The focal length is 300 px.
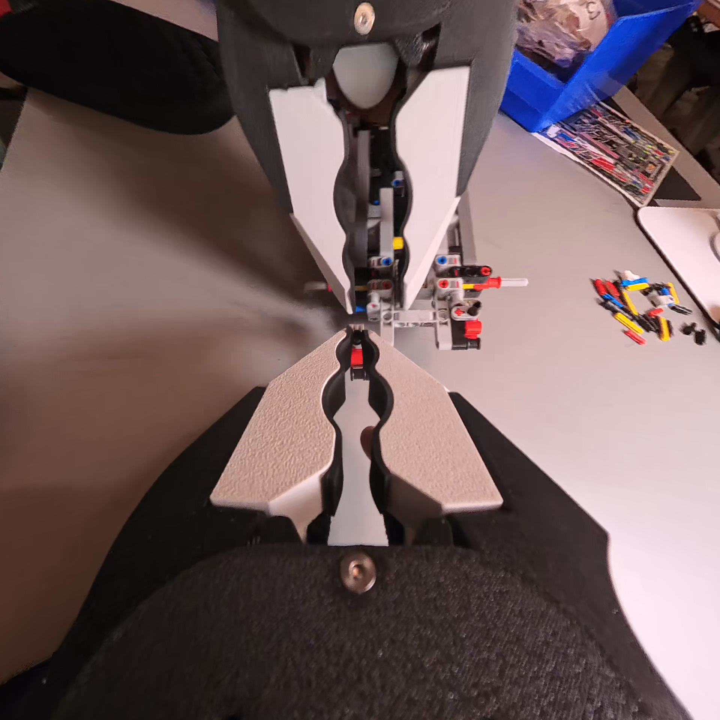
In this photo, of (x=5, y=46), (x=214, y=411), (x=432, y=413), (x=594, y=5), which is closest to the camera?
(x=432, y=413)

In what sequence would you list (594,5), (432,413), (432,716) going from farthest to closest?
(594,5)
(432,413)
(432,716)

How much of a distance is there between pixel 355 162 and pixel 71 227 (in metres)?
0.184

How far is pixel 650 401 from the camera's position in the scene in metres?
0.225

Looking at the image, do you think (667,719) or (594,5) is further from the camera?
(594,5)

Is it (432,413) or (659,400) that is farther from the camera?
(659,400)

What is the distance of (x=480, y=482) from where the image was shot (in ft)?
0.223

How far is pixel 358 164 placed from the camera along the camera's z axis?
0.186 meters

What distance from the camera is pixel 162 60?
24.8cm

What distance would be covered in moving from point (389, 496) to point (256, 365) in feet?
0.422

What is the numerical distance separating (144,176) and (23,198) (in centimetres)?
7.1

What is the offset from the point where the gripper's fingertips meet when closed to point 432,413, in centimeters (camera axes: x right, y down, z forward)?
(2.1, 3.0, -6.6)

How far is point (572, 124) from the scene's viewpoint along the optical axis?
39.5cm

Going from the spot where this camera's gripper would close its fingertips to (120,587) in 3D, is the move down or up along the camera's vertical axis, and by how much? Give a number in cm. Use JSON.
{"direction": "down", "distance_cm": 5.3}

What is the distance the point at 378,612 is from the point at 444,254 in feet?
0.562

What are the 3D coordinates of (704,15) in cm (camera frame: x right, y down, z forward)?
(127.2, -127.2, 111.7)

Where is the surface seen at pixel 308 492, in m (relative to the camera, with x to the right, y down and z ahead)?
(-0.012, 0.030, 0.067)

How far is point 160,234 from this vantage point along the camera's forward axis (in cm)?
20.2

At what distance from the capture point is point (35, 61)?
0.224 meters

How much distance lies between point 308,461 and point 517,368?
0.189m

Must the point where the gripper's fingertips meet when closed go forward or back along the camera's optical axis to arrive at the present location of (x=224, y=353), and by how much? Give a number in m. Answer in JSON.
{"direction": "forward", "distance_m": 0.024}

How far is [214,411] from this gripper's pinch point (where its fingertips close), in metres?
0.089

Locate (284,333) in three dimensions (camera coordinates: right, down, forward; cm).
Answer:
(-4.7, -1.7, 19.0)

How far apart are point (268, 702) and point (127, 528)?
42 mm

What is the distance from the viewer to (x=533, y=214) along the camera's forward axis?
295 millimetres

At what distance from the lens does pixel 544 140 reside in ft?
1.186

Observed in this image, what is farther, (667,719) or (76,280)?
(76,280)
